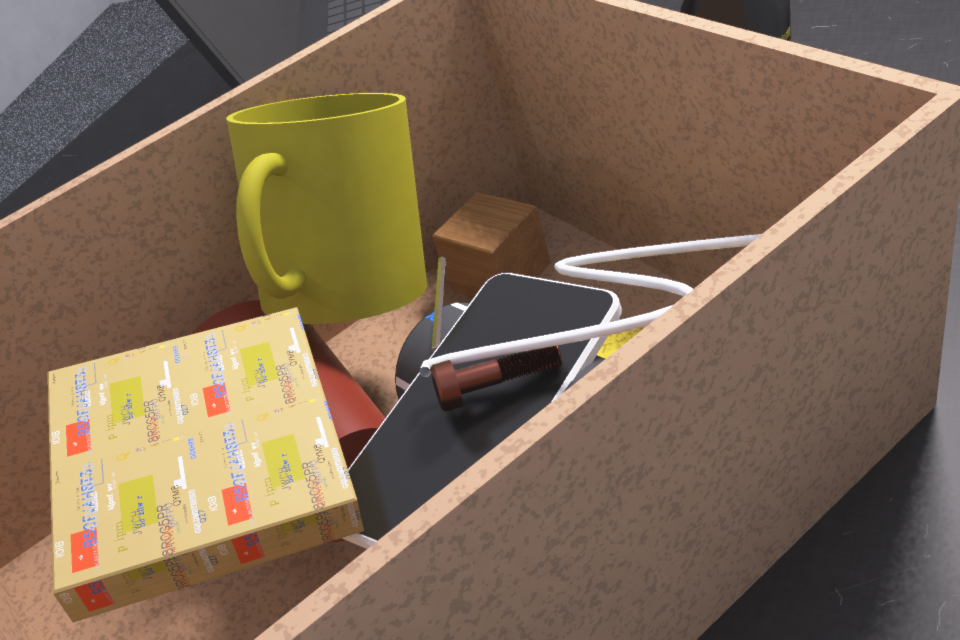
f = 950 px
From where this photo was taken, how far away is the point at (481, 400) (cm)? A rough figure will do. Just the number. 38
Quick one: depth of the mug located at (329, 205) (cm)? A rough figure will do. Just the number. 44
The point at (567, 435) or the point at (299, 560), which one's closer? point at (567, 435)
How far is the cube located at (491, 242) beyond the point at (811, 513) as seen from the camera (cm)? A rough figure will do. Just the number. 13
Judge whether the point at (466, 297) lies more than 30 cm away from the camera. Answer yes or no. yes
